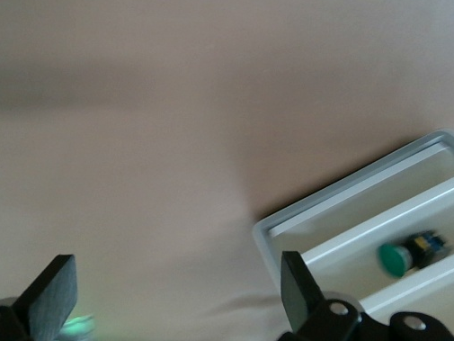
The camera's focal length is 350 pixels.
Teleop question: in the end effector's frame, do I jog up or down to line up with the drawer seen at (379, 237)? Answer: down
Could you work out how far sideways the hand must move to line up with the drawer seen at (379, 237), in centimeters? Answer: right by 22.0cm
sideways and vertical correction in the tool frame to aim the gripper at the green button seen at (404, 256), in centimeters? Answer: right by 23.9cm and down by 10.2cm
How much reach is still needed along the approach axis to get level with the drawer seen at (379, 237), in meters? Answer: 0.238m
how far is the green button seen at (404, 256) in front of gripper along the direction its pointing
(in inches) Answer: 8.6in
